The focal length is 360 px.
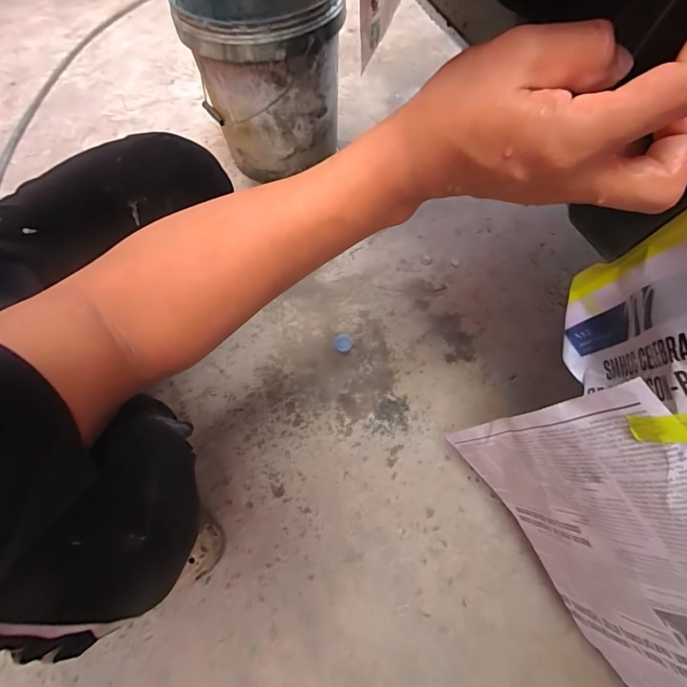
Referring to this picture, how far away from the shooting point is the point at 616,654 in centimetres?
36.8

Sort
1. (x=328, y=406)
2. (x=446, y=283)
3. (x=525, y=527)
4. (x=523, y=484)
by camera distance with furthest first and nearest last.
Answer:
(x=446, y=283), (x=328, y=406), (x=525, y=527), (x=523, y=484)

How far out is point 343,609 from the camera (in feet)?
1.624

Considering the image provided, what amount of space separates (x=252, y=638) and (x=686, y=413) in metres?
0.542

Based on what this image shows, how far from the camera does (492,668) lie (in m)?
0.463

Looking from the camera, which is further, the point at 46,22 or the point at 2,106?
the point at 46,22

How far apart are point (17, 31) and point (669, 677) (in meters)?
1.990

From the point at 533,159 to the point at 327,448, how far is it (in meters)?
0.510

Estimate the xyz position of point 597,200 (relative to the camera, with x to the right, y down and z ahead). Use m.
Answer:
(0.119, -0.067, 0.170)

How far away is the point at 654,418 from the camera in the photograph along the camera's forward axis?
22.0cm

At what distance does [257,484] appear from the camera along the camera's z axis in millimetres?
565

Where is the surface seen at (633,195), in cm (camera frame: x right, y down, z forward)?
(13.1, -6.7, 16.4)

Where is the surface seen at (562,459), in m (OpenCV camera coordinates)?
(0.183, 0.097, 0.303)

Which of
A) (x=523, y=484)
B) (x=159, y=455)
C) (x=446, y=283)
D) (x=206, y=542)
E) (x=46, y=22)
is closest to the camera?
(x=159, y=455)

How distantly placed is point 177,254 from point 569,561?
0.463 m

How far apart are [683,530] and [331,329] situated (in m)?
0.532

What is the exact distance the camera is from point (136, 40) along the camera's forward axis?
3.739ft

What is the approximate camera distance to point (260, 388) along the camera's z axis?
0.638 metres

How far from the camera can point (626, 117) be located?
0.448 feet

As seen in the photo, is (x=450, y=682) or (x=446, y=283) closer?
(x=450, y=682)

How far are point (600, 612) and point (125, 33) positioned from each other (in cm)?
176.5

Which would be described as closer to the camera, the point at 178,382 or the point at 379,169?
the point at 379,169

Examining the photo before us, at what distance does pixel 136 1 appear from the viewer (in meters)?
1.245
